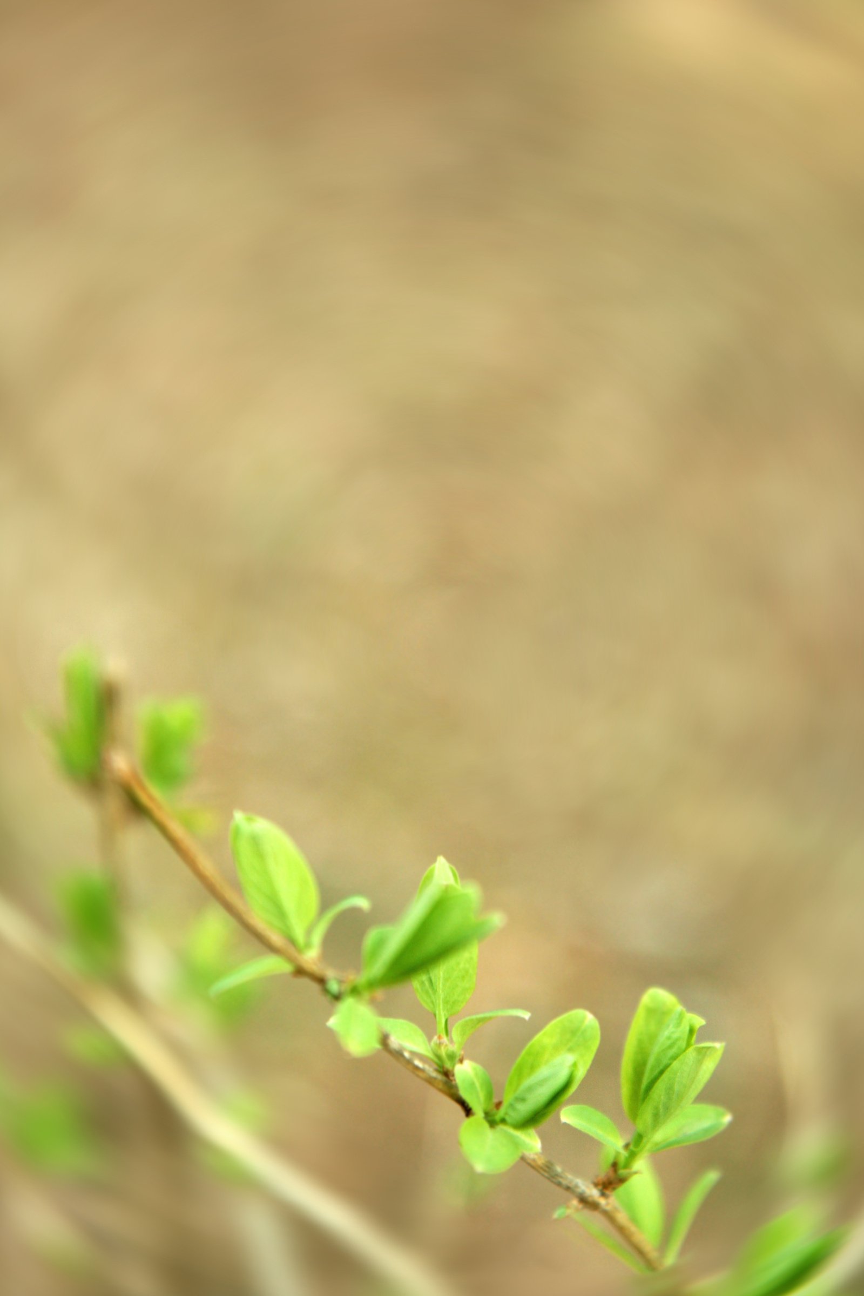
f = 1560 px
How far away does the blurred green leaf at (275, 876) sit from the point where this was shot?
Close to 197 mm.
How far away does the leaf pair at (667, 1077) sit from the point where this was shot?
Close to 197 mm.
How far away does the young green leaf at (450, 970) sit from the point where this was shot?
Close to 201 mm.
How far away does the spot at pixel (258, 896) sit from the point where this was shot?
Close to 198 mm.
